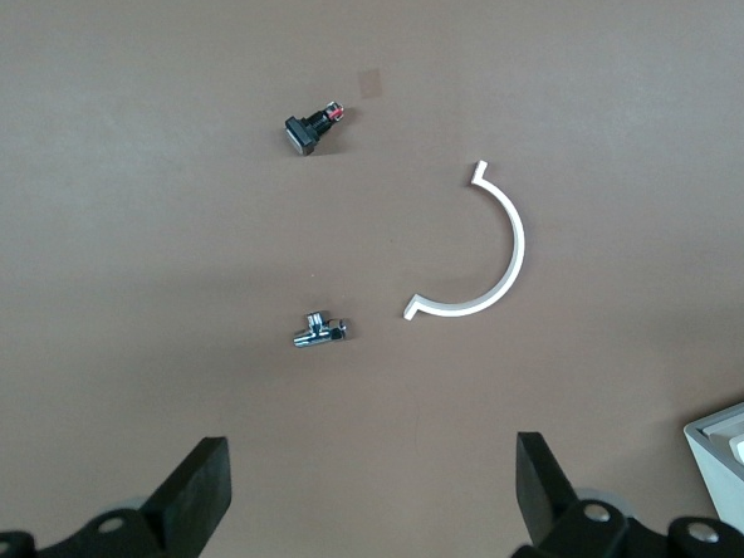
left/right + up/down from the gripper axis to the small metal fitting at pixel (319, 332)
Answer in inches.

Aligning the claw with the small metal fitting at pixel (319, 332) in the gripper's frame takes 3.5 in to the left and 2.1 in down.

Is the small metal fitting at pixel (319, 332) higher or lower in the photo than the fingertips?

In the photo, the small metal fitting at pixel (319, 332) appears higher than the fingertips.

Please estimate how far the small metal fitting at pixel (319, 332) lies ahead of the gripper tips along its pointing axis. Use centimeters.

39.4 cm or so.

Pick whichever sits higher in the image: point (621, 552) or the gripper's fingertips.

The gripper's fingertips are higher in the image.

